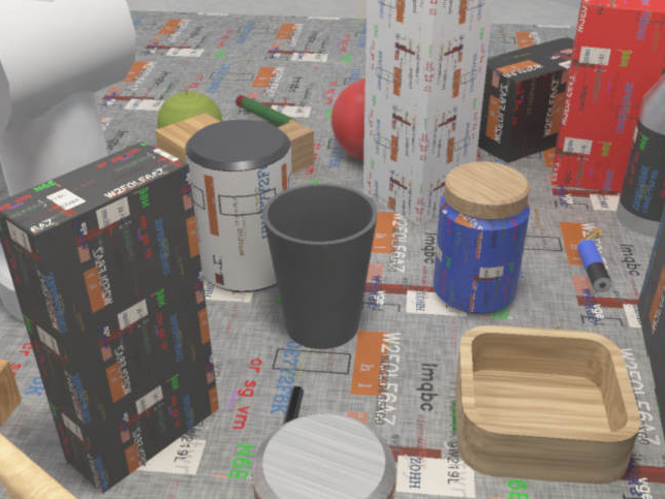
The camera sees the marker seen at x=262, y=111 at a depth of 82.5 cm.
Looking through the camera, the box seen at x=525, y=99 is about 71.9 cm away.
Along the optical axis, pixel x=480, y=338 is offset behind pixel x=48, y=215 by 14.4 cm.
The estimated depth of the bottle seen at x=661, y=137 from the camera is 60.2 cm.
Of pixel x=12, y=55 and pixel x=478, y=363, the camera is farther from pixel x=478, y=363.
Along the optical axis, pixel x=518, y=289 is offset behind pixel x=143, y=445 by 14.1 cm.
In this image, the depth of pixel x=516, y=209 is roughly 51.8 cm.
